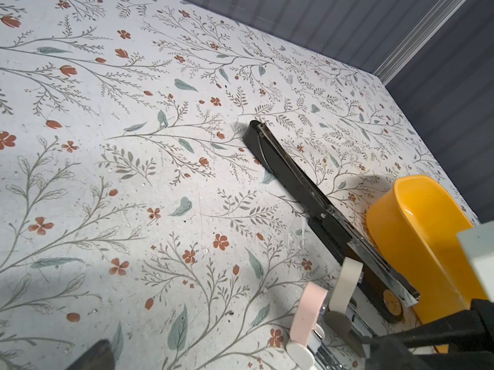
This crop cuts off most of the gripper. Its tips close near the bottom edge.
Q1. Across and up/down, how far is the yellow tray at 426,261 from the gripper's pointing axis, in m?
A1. Right: 0.216m and down: 0.114m.

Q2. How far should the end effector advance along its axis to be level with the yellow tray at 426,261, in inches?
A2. 7.4in.

